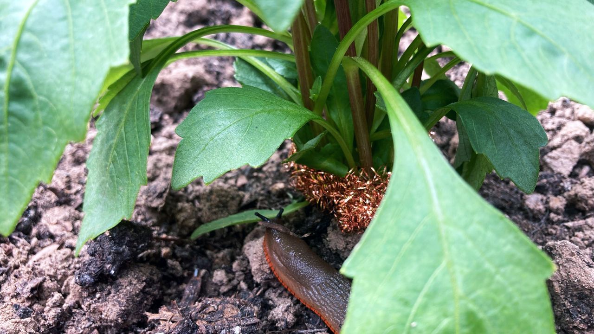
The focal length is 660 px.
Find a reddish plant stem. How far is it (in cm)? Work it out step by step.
Position in the image: (304, 65)
Edges: (299, 12), (315, 135)
Size in pixels = √((315 - 299)² + (135 - 12)²) = 124 px
Actual size ≈ 7.3 cm
Depth = focal length × actual size / size in pixels = 660 × 7.3 / 124 = 38.9 cm
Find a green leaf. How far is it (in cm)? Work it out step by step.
Position in the image: (129, 140)
Edges: (75, 253), (202, 28)
Size in pixels = √((202 - 75)² + (253 - 28)²) = 258 px
Actual size ≈ 14.1 cm
Depth = focal length × actual size / size in pixels = 660 × 14.1 / 258 = 36.1 cm
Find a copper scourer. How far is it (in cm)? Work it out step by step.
Position in the image: (342, 193)
Edges: (291, 179), (379, 204)
Size in pixels = √((379 - 291)² + (204 - 179)²) = 91 px
Actual size ≈ 5.6 cm
Depth = focal length × actual size / size in pixels = 660 × 5.6 / 91 = 40.6 cm
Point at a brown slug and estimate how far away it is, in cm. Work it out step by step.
Position in the image: (306, 273)
Edges: (256, 214), (344, 321)
Size in pixels = √((344 - 256)² + (321 - 214)²) = 139 px
Actual size ≈ 8.7 cm
Depth = focal length × actual size / size in pixels = 660 × 8.7 / 139 = 41.3 cm
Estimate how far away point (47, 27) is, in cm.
28.7
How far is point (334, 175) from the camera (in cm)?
40.6
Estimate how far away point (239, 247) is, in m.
0.45
